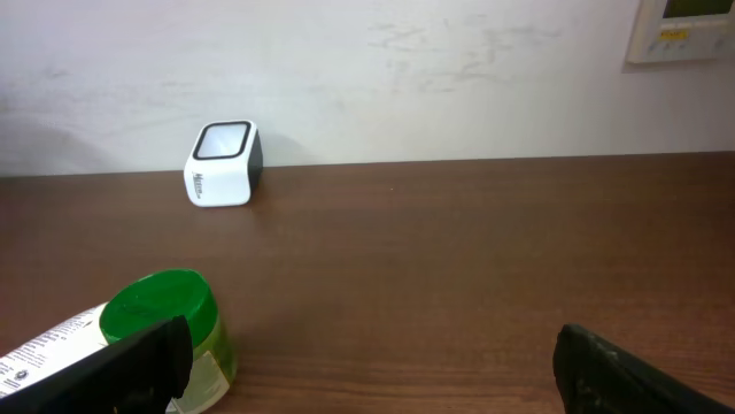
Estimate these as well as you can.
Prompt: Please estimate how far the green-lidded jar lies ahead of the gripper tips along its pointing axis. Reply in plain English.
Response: 4.9 inches along the approach axis.

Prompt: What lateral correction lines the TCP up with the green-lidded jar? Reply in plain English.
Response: Just about 5.0 inches left.

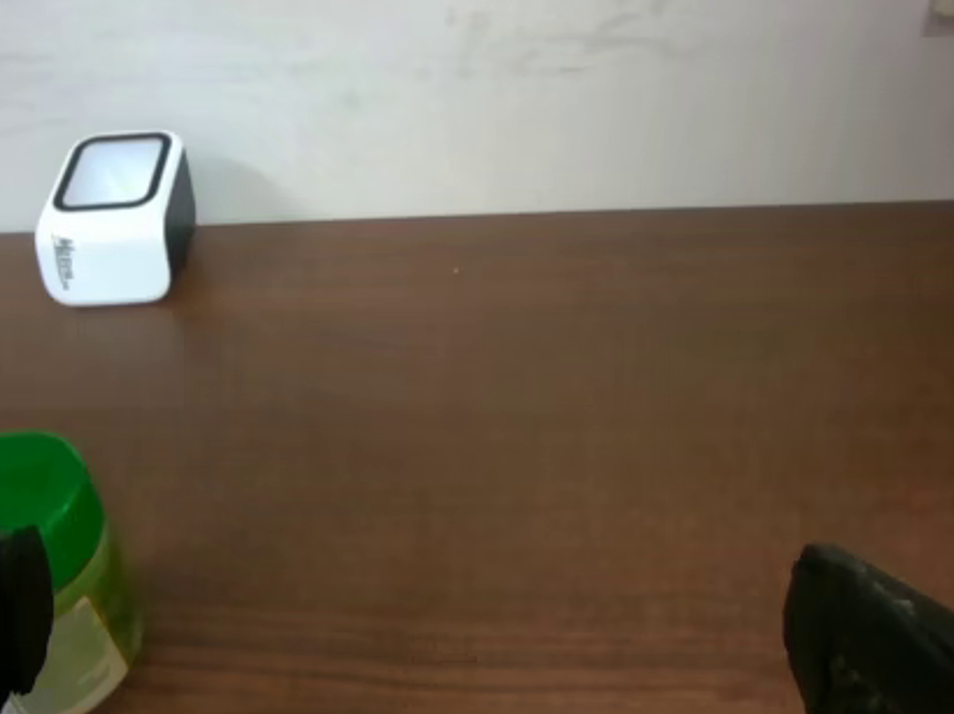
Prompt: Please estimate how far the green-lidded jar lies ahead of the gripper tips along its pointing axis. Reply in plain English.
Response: 4.9 inches along the approach axis.

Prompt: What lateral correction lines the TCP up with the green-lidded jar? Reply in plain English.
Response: Just about 5.0 inches left.

